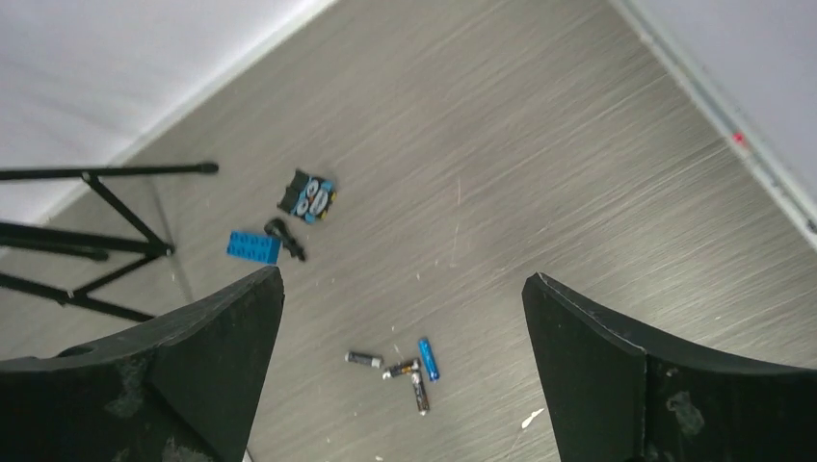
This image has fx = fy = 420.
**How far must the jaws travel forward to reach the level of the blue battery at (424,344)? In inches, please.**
Along the tool axis, the blue battery at (424,344) sits beyond the tool tip by 4.2 in.

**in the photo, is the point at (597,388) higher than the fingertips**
No.

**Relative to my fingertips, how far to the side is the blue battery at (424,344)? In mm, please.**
The left/right displacement of the blue battery at (424,344) relative to the tool tip is 17 mm to the right.

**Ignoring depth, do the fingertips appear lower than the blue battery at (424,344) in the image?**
No.

